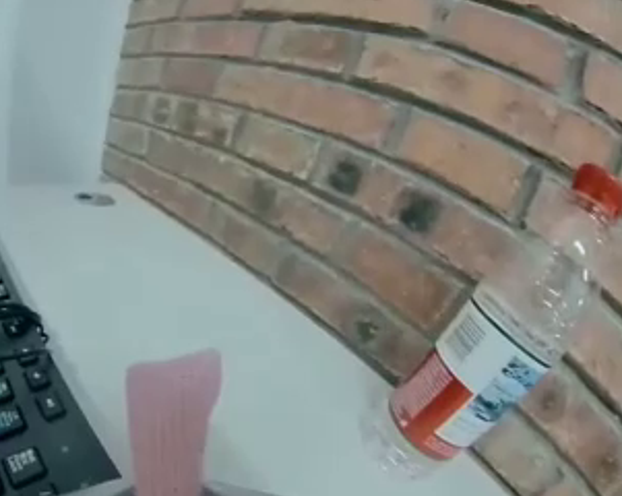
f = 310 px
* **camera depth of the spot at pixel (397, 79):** 12 in.
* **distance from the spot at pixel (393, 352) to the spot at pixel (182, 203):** 14 in.
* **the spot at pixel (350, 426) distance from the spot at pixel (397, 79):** 12 in.
